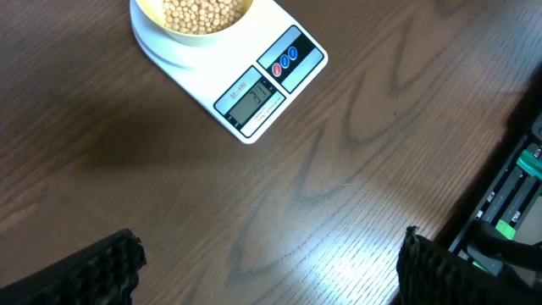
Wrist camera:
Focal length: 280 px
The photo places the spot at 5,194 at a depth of 29.1 cm.
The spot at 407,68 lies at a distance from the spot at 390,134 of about 9.5 cm.
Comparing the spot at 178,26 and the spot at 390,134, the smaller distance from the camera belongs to the spot at 178,26.
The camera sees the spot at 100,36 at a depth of 32.4 cm.
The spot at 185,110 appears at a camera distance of 32.4 cm.
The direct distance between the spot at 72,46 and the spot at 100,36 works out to 3.3 cm.
